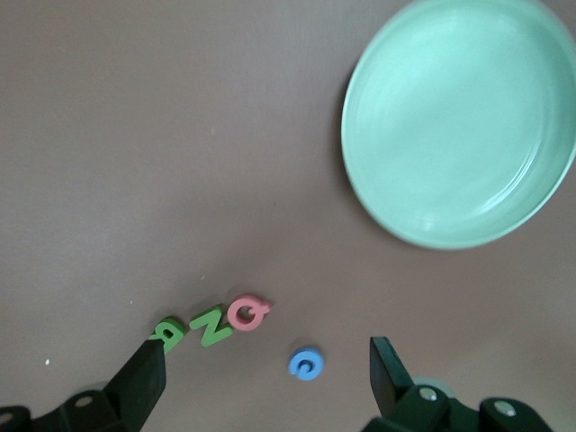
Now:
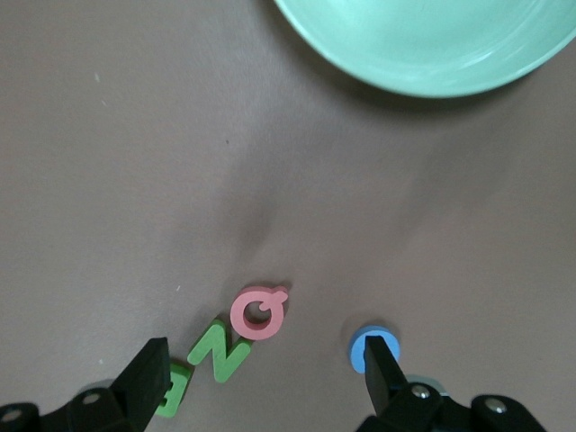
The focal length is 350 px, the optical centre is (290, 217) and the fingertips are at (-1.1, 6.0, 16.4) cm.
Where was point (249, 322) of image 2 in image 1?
[238, 316]
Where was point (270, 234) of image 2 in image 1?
[274, 268]
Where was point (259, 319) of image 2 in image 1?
[244, 316]
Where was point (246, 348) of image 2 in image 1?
[229, 331]
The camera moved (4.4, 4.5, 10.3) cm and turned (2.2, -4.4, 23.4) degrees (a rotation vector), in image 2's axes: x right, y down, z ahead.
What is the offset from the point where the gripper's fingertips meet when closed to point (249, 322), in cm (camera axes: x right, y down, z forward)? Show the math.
Same point in image 1: (238, 316)
Lens distortion: small
Without the rotation = (238, 316) rotated by (-2.2, 4.4, -23.4) degrees = (311, 337)
Disparity in x = 311 - 249 = 62 px
Pixels from centre = 311 - 290 = 21 px
Depth = (focal length * move right - pixels from centre * move ahead) / disparity = (350 * 4.4 - 21 * 10.3) / 62 = (1540 - 216.3) / 62 = 1323.7 / 62 = 21.4 cm
Right of the camera = (x - centre x) * depth / focal length = (249 - 290) * 21.4 / 350 = -2.5 cm
Down from the camera = (y - centre y) * depth / focal length = (322 - 217) * 21.4 / 350 = 6.4 cm
Offset = (right, down, depth) - fingertips = (-2.5, 6.4, 21.4) - (-1.1, 6.0, 16.4) = (-1.4, 0.4, 5.0) cm
Would closing now pinch that exact spot? no
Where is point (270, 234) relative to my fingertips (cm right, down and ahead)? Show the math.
Same point in image 1: (274, 268)
Lens distortion: small
Without the rotation = (274, 268) rotated by (-2.2, 4.4, -23.4) degrees = (325, 278)
Disparity in x = 325 - 270 = 55 px
Pixels from centre = 325 - 290 = 35 px
Depth = (focal length * move right - pixels from centre * move ahead) / disparity = (350 * 4.4 - 35 * 10.3) / 55 = (1540 - 360.5) / 55 = 1179.5 / 55 = 21.4 cm
Right of the camera = (x - centre x) * depth / focal length = (270 - 290) * 21.4 / 350 = -1.2 cm
Down from the camera = (y - centre y) * depth / focal length = (234 - 217) * 21.4 / 350 = 1.0 cm
Offset = (right, down, depth) - fingertips = (-1.2, 1.0, 21.4) - (-1.1, 6.0, 16.4) = (-0.1, -5.0, 5.0) cm
Would closing now pinch that exact spot? no
